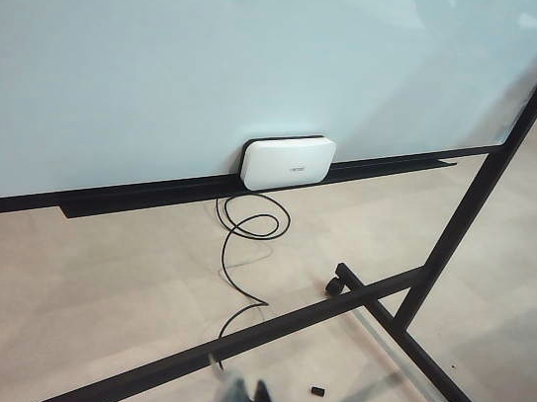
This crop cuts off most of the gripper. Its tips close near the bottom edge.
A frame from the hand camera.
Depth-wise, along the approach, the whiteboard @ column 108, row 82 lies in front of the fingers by 344 millimetres.
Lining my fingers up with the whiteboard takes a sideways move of 157 millimetres to the left.
